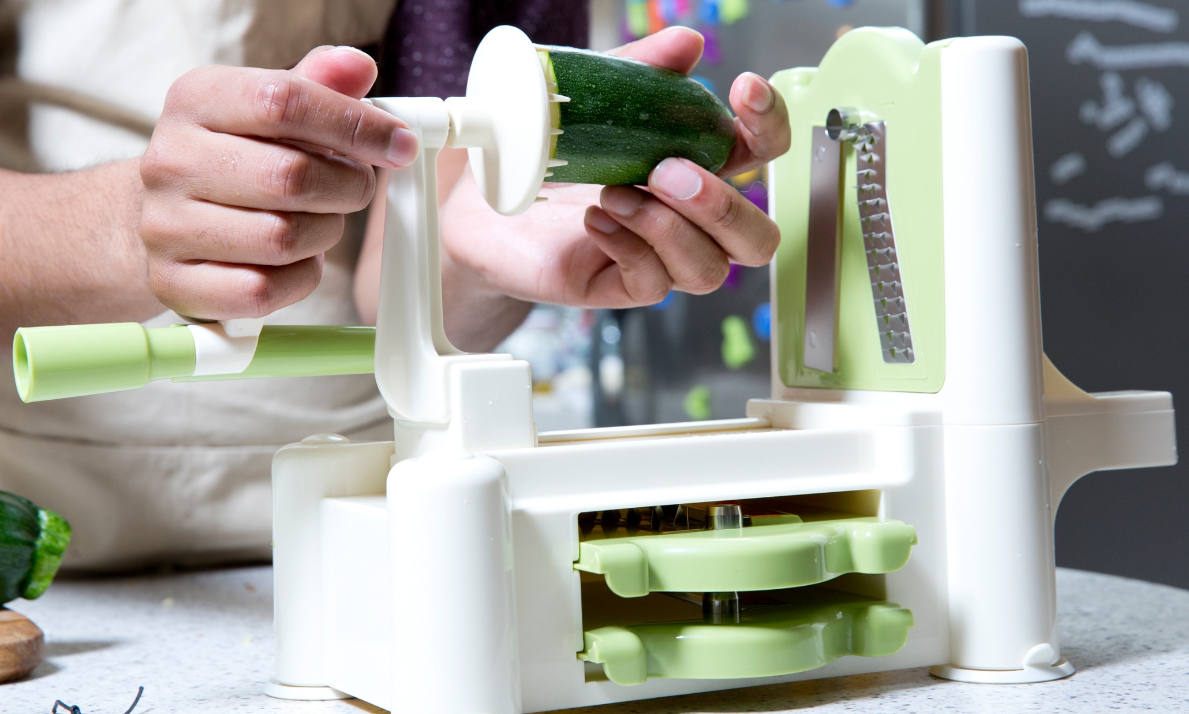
### Would a ruler show the zucchini located at column 629, row 118 as wider than 2 cm?
Yes

### Can you estimate how long the white plastic prong disc is?
6.4 cm

### Distance between the zucchini located at column 629, row 118 and the green blade cartridge drawer located at column 746, row 556 please
16.6 cm

### What would a ruler say the green plastic tube is, lengthwise?
11.4 cm

